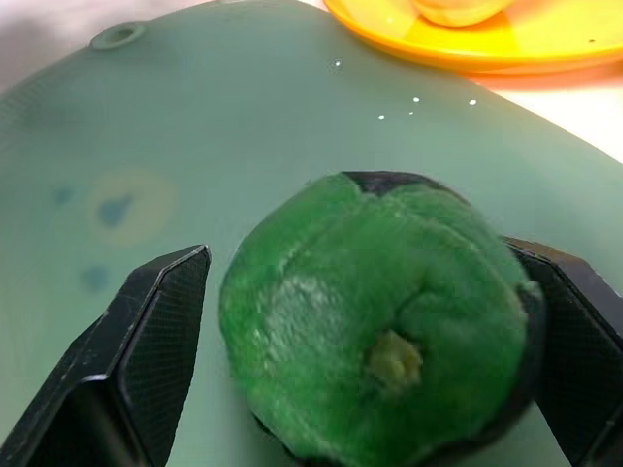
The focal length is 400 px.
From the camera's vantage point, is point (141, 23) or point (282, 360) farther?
point (141, 23)

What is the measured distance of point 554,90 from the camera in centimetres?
16.7

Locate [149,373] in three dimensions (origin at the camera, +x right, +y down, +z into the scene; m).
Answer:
(-0.027, 0.023, 0.064)

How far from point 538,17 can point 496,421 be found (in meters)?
0.207

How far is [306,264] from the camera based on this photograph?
0.210 ft

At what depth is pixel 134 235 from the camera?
0.488 feet

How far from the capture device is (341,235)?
0.216 feet

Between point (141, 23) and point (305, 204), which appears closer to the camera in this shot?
point (305, 204)

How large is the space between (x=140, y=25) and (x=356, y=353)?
0.289 metres

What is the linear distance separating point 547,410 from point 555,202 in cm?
8.1

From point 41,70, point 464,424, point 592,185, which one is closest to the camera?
point 464,424

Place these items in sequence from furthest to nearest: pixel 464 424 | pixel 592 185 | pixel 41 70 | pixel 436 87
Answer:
pixel 41 70 > pixel 436 87 > pixel 592 185 > pixel 464 424

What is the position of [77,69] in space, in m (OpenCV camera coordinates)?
(-0.143, -0.101, 0.236)

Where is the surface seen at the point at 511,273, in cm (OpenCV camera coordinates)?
(3.4, 0.7, 6.7)

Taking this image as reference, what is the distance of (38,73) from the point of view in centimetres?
24.1

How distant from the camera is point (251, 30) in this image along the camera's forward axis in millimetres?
236

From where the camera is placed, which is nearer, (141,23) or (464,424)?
(464,424)

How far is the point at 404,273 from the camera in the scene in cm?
6.2

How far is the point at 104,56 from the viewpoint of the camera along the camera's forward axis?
243mm

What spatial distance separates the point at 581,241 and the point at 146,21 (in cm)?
28.8

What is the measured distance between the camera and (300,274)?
2.50 inches
